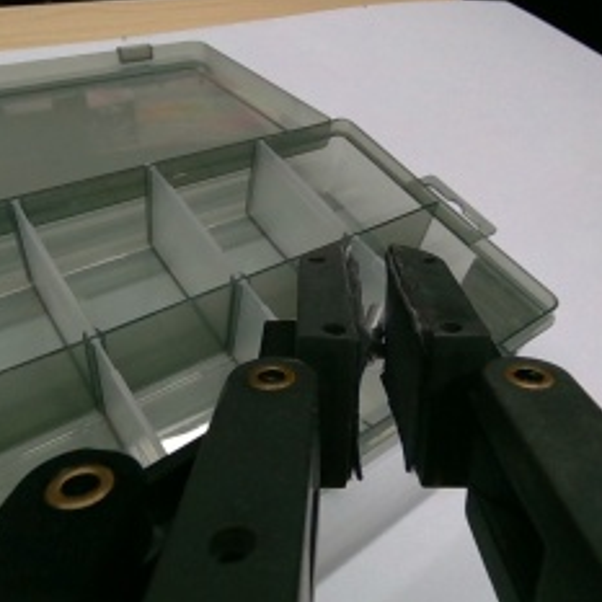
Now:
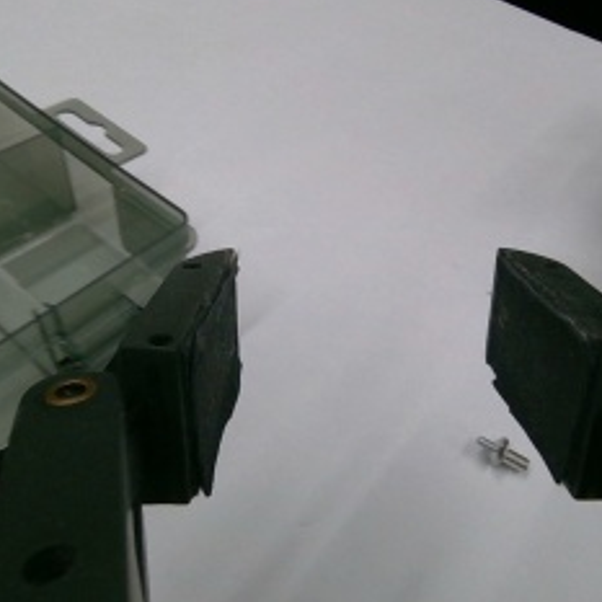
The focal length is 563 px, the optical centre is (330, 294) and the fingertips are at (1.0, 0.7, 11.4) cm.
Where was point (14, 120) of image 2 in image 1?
[390, 186]
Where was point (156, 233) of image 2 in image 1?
[522, 314]
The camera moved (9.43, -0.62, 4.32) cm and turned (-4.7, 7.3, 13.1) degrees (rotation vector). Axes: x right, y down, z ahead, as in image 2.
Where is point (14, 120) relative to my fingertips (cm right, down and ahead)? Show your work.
In image 1: (390, 186)
Lens distortion: small
Without the rotation = (390, 186) rotated by (4.7, -7.3, -13.1) degrees = (287, 135)
Disparity in x = 287 − 14 = 273 px
Pixels from centre = 287 − 330 = -43 px
Depth = (focal length × move right − pixels from centre × move ahead) ÷ disparity = (563 × 9.43 − (-43) × 4.32) ÷ 273 = (5309.09 − (-185.76)) ÷ 273 = 5494.85 ÷ 273 = 20.1 cm
Right of the camera = (x − centre x) × depth ÷ focal length = (14 − 330) × 20.1 ÷ 563 = -11.3 cm
Down from the camera = (y − centre y) × depth ÷ focal length = (120 − 294) × 20.1 ÷ 563 = -6.2 cm
From the fingertips = (right, down, depth) − fingertips = (-11.3, -6.2, 20.1) − (1.0, 0.7, 11.4) = (-12.3, -6.9, 8.7) cm
Between the fingers? no
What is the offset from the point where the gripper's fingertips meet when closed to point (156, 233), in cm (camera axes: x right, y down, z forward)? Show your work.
In image 1: (522, 314)
Lens distortion: small
Without the rotation = (522, 314) rotated by (4.7, -7.3, -13.1) degrees = (440, 234)
Disparity in x = 440 − 156 = 284 px
Pixels from centre = 440 − 330 = 110 px
Depth = (focal length × move right − pixels from centre × move ahead) ÷ disparity = (563 × 9.43 − 110 × 4.32) ÷ 284 = (5309.09 − 475.2) ÷ 284 = 4833.89 ÷ 284 = 17.0 cm
Right of the camera = (x − centre x) × depth ÷ focal length = (156 − 330) × 17.0 ÷ 563 = -5.3 cm
Down from the camera = (y − centre y) × depth ÷ focal length = (233 − 294) × 17.0 ÷ 563 = -1.8 cm
From the fingertips = (right, down, depth) − fingertips = (-5.3, -1.8, 17.0) − (1.0, 0.7, 11.4) = (-6.3, -2.5, 5.6) cm
Between the fingers? no
